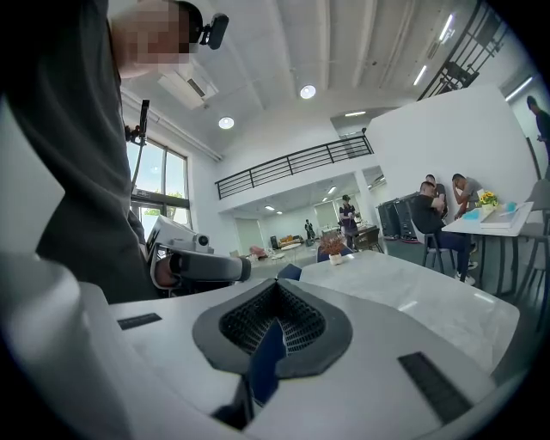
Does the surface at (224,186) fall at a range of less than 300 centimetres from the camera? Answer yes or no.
no
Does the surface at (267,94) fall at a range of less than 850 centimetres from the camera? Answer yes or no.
yes
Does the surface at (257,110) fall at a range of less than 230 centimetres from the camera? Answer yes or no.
no
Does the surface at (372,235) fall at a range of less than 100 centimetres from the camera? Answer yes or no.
no
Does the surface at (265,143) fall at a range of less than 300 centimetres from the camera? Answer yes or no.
no
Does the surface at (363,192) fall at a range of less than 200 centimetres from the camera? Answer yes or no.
no
